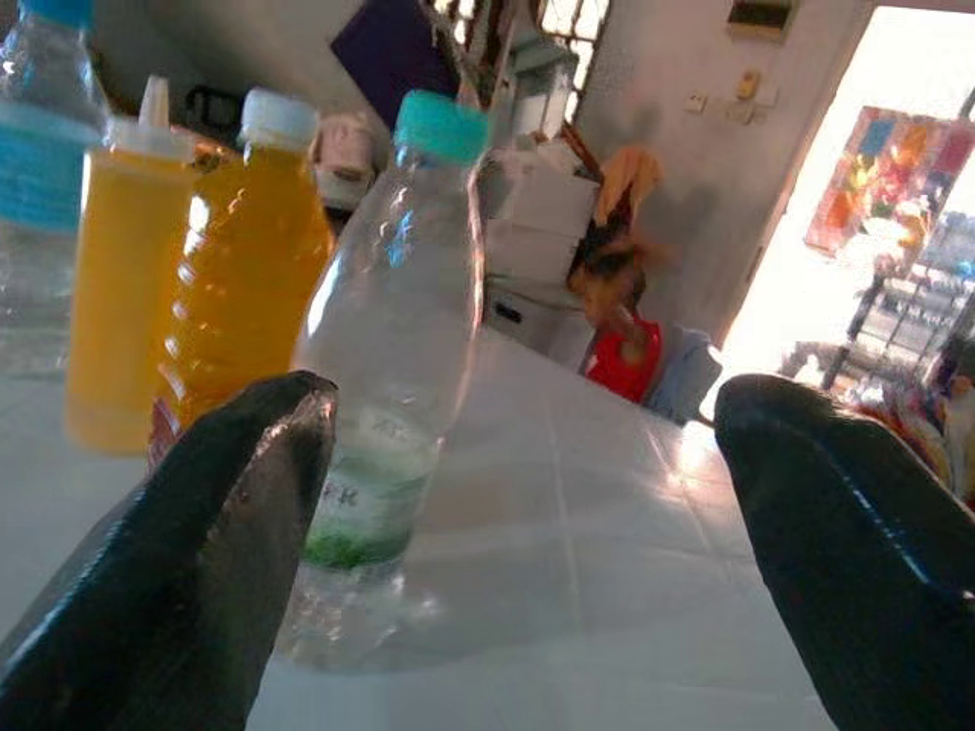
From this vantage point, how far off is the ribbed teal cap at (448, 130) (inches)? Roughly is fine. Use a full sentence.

The range from the camera to the ribbed teal cap at (448, 130) is 8 inches.

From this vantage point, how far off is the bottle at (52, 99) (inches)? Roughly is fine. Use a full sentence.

The range from the camera to the bottle at (52, 99) is 12 inches.

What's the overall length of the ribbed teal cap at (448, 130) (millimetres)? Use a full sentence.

Lengthwise, the ribbed teal cap at (448, 130) comes in at around 29 millimetres.

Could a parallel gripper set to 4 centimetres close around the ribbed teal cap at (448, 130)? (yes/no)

Yes

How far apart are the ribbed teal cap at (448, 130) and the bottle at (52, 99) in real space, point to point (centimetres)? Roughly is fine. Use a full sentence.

A straight line from the ribbed teal cap at (448, 130) to the bottle at (52, 99) would be 25 centimetres long.

